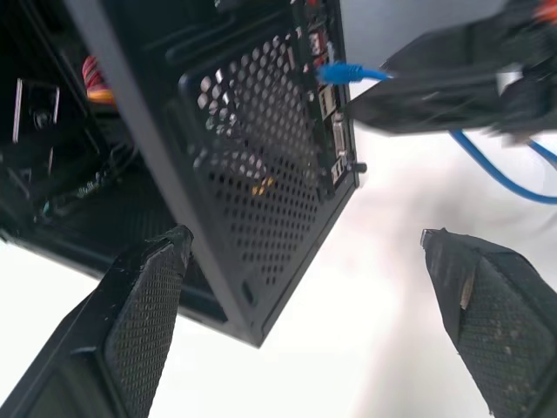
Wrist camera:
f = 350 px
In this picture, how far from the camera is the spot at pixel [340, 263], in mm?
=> About 257 mm.
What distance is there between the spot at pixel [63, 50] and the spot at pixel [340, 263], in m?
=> About 0.372 m.
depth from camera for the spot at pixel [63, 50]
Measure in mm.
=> About 369 mm.
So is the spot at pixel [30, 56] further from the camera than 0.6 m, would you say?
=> No.
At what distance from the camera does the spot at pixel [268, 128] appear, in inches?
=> About 7.5 in.
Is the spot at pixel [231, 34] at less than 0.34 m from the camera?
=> Yes.
